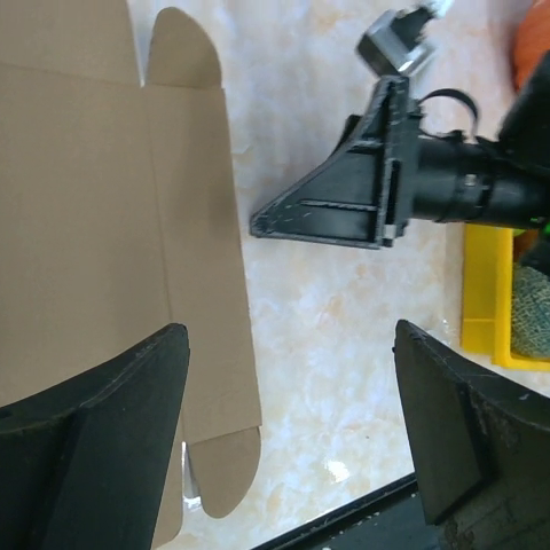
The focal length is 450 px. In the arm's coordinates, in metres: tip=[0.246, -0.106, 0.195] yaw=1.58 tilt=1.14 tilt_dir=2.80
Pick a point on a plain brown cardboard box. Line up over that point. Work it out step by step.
Plain brown cardboard box: at (76, 214)
Going straight down, the gripper lands at: (125, 337)
Gap right in the picture ≈ -0.036 m
Gap up in the picture ≈ 0.076 m
Picture right, in the arm's axes = (cos(yaw), sin(yaw)) = (cos(1.58), sin(1.58)) = (-0.009, 1.000)
Picture up, in the arm's axes = (-sin(yaw), cos(yaw)) = (-1.000, -0.009)
Move = gap right · picture right + gap up · picture up = -0.036 · (-0.009, 1.000) + 0.076 · (-1.000, -0.009) = (-0.076, -0.037) m
New position = tip + move = (0.246, -0.106) + (-0.076, -0.037) = (0.170, -0.143) m
Length of the move = √((-0.076)² + (-0.037)²) = 0.085 m
Lined up before the move (within 0.02 m)? 0.085 ≥ 0.02, so no
